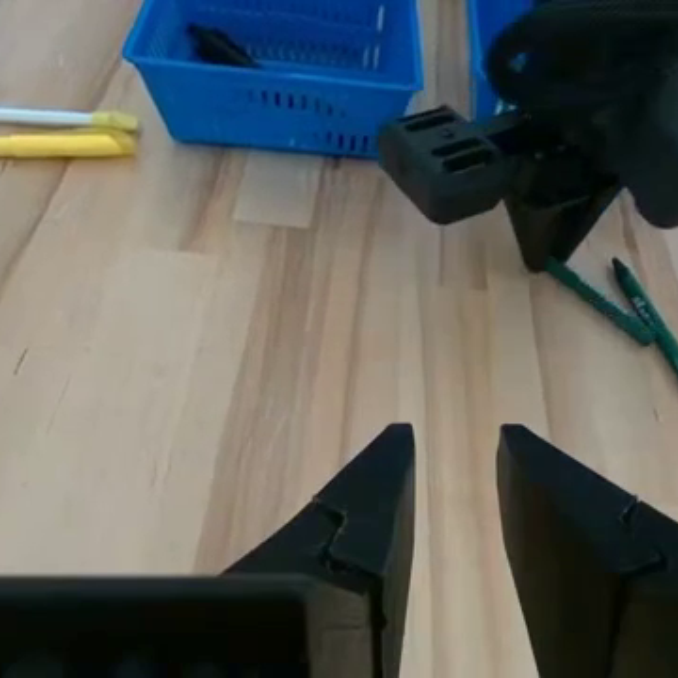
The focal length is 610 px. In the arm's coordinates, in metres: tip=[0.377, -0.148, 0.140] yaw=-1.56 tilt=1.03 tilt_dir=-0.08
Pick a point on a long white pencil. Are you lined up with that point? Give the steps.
Long white pencil: pixel (29, 115)
Where the gripper would land if lowered straight down: (371, 635)
Offset right in the picture ≈ -0.205 m
Offset up in the picture ≈ 0.256 m
Picture right, in the arm's axes = (cos(yaw), sin(yaw)) = (cos(-1.56), sin(-1.56)) = (0.011, -1.000)
Picture up, in the arm's axes = (-sin(yaw), cos(yaw)) = (1.000, 0.011)
Move = offset right × picture right + offset up × picture up = -0.205 × (0.011, -1.000) + 0.256 × (1.000, 0.011) = (0.254, 0.208) m
New position = tip + move = (0.377, -0.148) + (0.254, 0.208) = (0.631, 0.060) m
Distance to move = √(0.254² + 0.208²) = 0.328 m
Lined up (within 0.02 m)? 0.328 ≥ 0.02, so no
